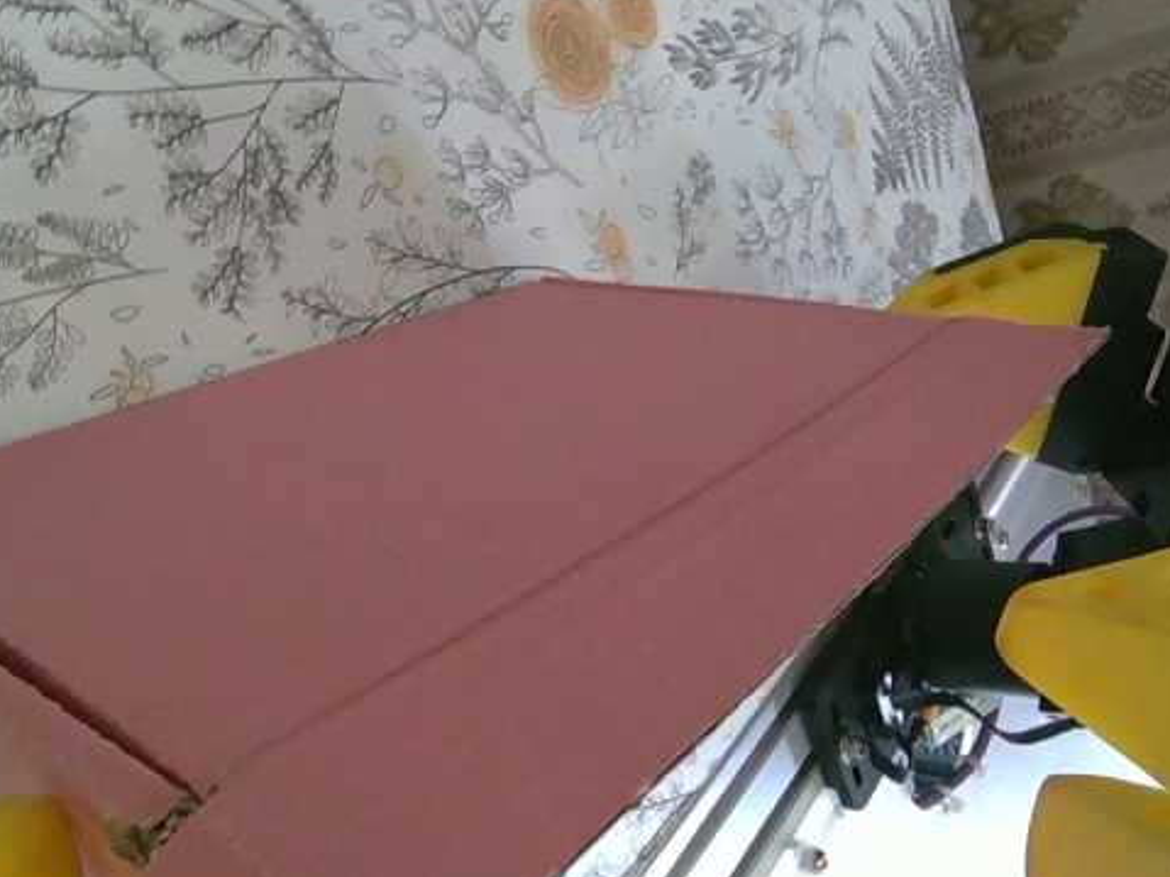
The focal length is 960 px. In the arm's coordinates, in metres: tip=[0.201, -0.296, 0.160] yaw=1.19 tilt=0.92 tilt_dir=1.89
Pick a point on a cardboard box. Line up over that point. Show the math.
Cardboard box: at (409, 592)
Where the gripper would land: (50, 701)
Gap right in the image ≈ 0.001 m
Gap up in the image ≈ 0.023 m
Image right, in the arm's axes = (cos(yaw), sin(yaw)) = (cos(1.19), sin(1.19)) = (0.372, 0.928)
Image up, in the arm's axes = (-sin(yaw), cos(yaw)) = (-0.928, 0.372)
Move = gap right · image right + gap up · image up = 0.001 · (0.372, 0.928) + 0.023 · (-0.928, 0.372) = (-0.021, 0.009) m
New position = tip + move = (0.201, -0.296) + (-0.021, 0.009) = (0.180, -0.287) m
Distance to move = √((-0.021)² + 0.009²) = 0.023 m
Lined up before the move (within 0.02 m)? 0.023 ≥ 0.02, so no
